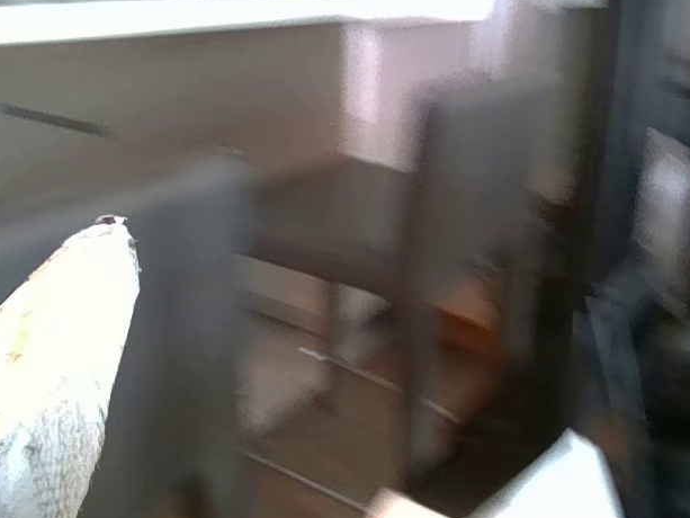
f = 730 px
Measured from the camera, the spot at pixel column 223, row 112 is 173.7 cm away.
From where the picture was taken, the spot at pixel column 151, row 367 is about 49.7 cm away.
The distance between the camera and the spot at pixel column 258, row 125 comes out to 170.5 cm.
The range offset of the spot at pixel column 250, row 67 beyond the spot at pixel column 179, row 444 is 112.7 cm.
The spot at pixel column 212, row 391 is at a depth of 55.6 cm.
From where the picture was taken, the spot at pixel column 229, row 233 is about 52.3 cm away.
